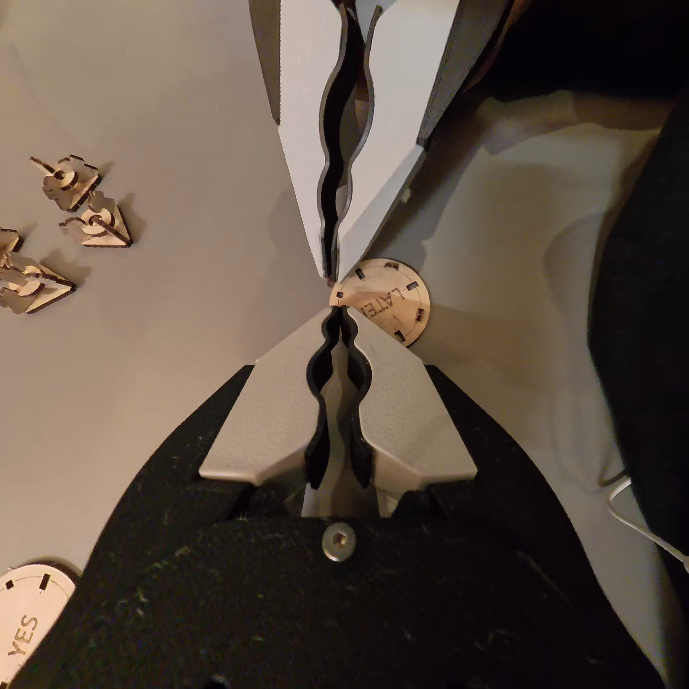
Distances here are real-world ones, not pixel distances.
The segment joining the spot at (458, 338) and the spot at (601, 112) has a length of 7 in.
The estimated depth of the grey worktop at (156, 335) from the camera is 6 in.
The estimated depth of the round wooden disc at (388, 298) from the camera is 6 in.
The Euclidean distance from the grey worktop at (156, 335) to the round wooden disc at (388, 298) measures 5 in.
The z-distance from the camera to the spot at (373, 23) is 4 in.
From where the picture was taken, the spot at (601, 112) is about 7 in away.
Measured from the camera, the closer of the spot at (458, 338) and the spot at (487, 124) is the spot at (458, 338).
